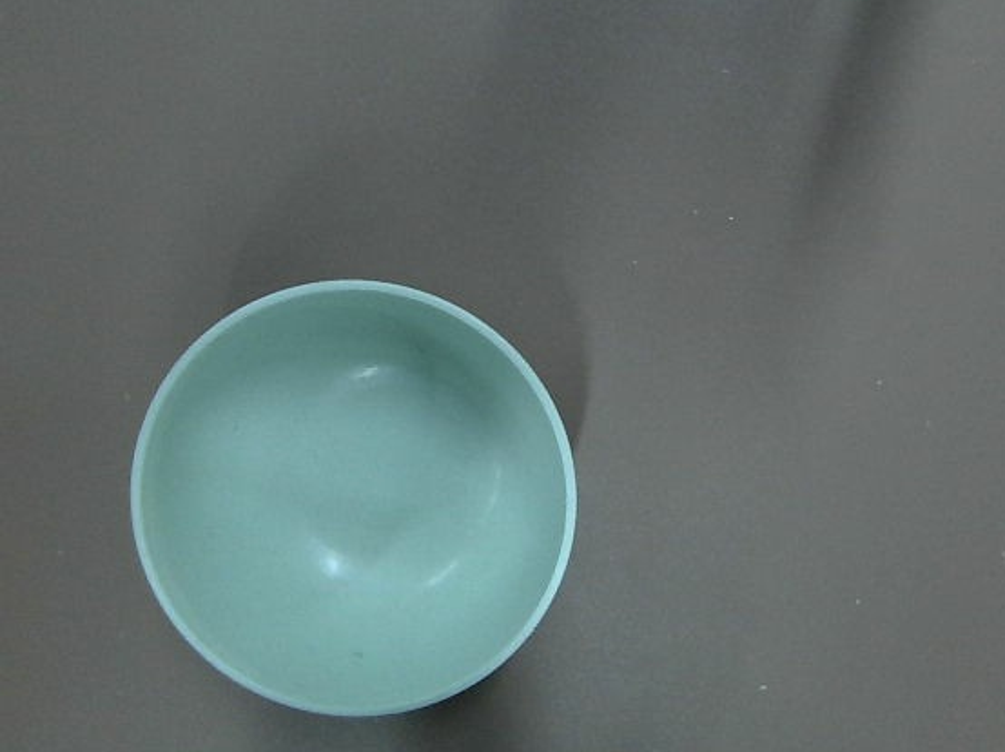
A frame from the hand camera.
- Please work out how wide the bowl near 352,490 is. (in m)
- ~0.133 metres
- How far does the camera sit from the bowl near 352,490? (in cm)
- ~30.1 centimetres
